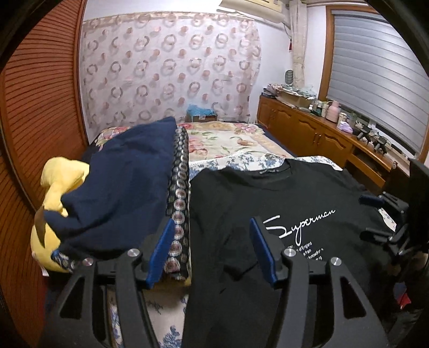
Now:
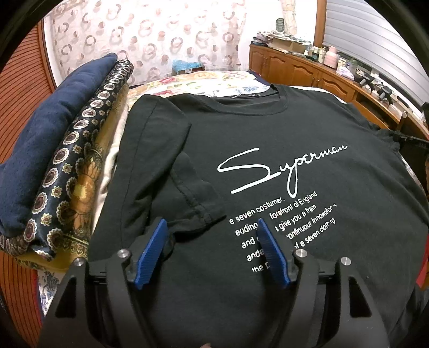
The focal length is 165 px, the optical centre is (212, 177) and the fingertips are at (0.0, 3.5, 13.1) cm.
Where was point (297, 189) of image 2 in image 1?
[301, 241]
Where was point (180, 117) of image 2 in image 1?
[229, 190]
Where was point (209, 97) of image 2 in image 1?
[245, 173]
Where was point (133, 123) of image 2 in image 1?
[204, 193]
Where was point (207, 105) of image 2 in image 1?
[245, 181]
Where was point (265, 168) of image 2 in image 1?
[282, 229]
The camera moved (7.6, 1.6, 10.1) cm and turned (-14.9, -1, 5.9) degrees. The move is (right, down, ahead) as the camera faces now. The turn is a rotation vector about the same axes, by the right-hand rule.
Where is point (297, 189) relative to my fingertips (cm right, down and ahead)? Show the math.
Same point in image 1: (301, 241)
Lens distortion: too large to triangulate
Depth by eye ≈ 14.0 cm
Right of the camera ≈ 8.0 cm
Down from the camera ≈ 1.1 cm
Offset = (right, down, depth) - fingertips = (8.0, 1.1, 14.0) - (0.0, 3.5, 13.1) = (8.0, -2.4, 0.9) cm
Between the fingers? no
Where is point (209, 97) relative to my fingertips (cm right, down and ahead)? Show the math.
Same point in image 1: (245, 173)
Lens distortion: small
Corrected for the turn = (245, 173) rotated by (14.9, 1, -5.9) degrees = (247, 125)
Disparity in x = 247 - 209 = 38 px
Pixels from centre = 247 - 212 = 35 px
Depth = (focal length * move right - pixels from centre * move ahead) / disparity = (165 * 7.6 - 35 * 10.1) / 38 = (1254 - 353.5) / 38 = 900.5 / 38 = 23.7 cm
Right of the camera ≈ -0.5 cm
Down from the camera ≈ -12.6 cm
Offset = (right, down, depth) - fingertips = (-0.5, -12.6, 23.7) - (0.0, 3.5, 13.1) = (-0.5, -16.1, 10.6) cm
Between the fingers? no
